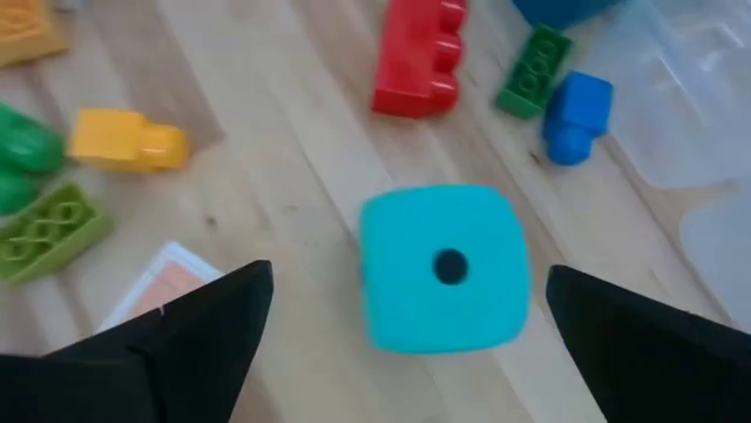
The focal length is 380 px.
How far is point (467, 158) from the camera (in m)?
0.279
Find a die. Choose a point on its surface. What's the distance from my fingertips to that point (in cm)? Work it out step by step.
Where the fingertips would meet: pixel (413, 278), depth ≈ 10.9 cm
Die: pixel (445, 269), depth ≈ 17.8 cm
Forward = object depth - fingertip depth = 17.8 - 10.9 = 6.9 cm
Right of the fingertips ≈ 2.1 cm
Down from the fingertips ≈ 0.8 cm
Distance = sqrt(forward^2 + right^2 + down^2) = sqrt(6.9^2 + 2.1^2 + 0.8^2) = 7.3 cm
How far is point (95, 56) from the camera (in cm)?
27.1
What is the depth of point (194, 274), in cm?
22.8
